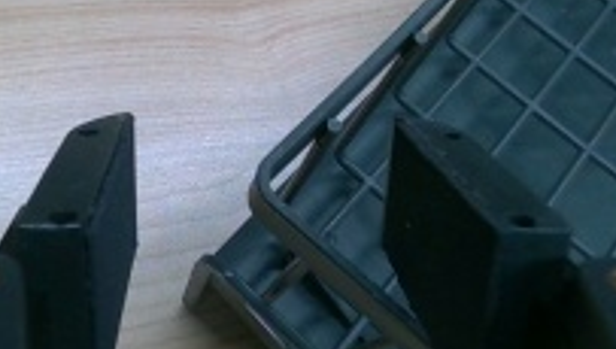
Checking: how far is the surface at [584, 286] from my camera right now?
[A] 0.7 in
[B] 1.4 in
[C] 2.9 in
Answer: [C] 2.9 in
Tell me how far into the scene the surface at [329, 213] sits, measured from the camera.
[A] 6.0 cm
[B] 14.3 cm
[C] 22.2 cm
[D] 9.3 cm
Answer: [C] 22.2 cm
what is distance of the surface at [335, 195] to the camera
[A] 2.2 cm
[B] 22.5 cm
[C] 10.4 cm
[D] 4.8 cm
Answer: [B] 22.5 cm
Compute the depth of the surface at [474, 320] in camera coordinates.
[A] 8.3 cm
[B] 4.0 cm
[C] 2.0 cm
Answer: [A] 8.3 cm
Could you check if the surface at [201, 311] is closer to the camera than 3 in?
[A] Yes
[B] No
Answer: [B] No
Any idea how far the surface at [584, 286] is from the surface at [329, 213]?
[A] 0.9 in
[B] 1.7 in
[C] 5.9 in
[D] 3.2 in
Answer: [C] 5.9 in
